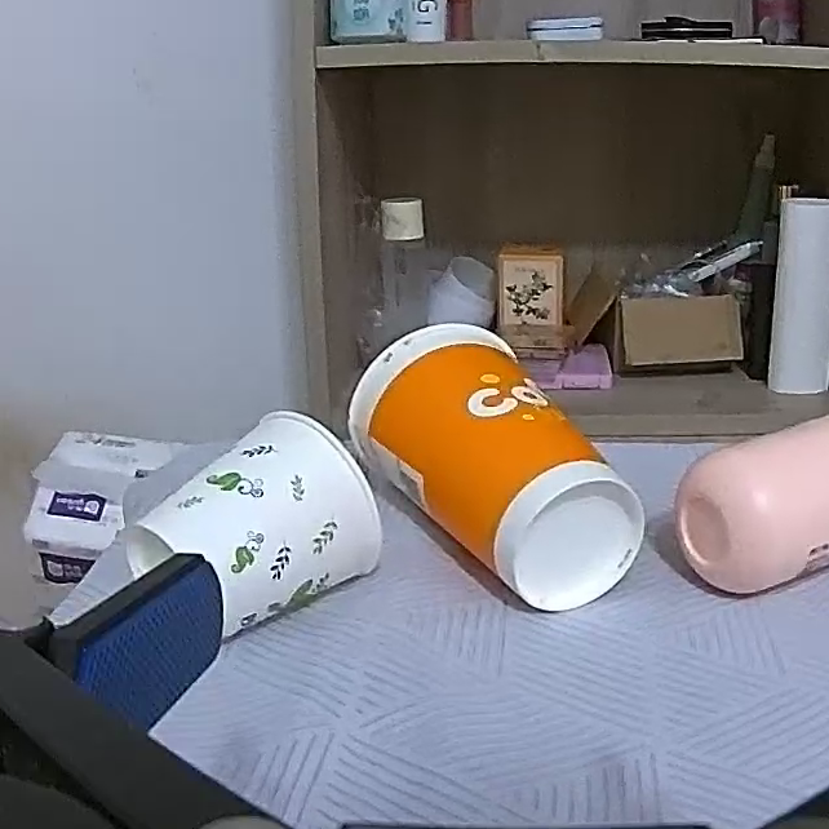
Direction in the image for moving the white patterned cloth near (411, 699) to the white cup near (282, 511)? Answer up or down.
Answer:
up
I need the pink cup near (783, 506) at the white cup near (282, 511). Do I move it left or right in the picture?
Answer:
left
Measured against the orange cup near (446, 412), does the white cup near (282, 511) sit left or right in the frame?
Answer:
left
